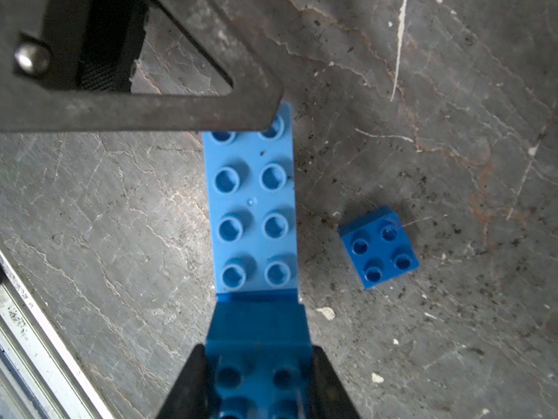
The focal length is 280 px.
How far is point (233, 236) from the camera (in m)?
0.10
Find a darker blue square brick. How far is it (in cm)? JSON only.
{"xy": [259, 326], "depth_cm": 9.1}
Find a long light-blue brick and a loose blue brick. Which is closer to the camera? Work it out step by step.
Long light-blue brick: at (252, 208), depth: about 10.0 cm
Loose blue brick: at (379, 247), depth: about 15.2 cm
Depths: 10.0 < 15.2
Closer to the camera: long light-blue brick
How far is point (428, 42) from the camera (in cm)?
15.0
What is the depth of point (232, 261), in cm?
10.1
